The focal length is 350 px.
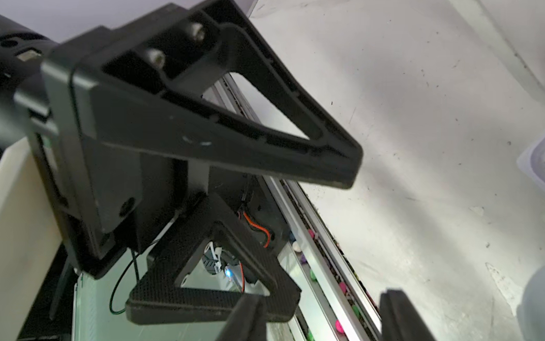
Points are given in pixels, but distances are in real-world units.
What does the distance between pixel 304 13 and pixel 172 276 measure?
1.113ft

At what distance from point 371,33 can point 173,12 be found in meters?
0.258

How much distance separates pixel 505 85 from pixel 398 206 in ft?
0.368

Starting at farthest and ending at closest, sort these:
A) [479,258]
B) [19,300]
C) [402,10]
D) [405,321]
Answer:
[402,10]
[479,258]
[19,300]
[405,321]

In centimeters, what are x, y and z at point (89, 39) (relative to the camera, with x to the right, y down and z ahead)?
(-5.1, -3.5, 10.2)

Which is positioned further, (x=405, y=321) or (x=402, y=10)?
(x=402, y=10)

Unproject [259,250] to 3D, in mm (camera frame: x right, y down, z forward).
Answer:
(-6, 39, 203)

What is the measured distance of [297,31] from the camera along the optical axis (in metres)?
0.424

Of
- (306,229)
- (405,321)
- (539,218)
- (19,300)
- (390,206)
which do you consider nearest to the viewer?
(405,321)

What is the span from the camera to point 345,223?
1.006ft

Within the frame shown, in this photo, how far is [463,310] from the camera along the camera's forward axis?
0.219 metres

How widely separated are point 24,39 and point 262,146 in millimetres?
133

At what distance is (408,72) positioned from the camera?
279 millimetres

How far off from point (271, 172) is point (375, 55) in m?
0.250

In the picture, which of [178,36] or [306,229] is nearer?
[178,36]

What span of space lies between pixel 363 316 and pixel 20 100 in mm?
269

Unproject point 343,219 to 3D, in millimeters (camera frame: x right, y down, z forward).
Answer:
(64, 38, 309)

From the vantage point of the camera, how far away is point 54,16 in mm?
531

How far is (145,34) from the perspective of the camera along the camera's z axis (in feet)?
0.346

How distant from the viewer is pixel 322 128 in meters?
0.117

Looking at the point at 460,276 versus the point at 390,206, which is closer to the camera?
the point at 460,276

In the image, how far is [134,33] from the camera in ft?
0.347

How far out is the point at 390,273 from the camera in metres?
0.263
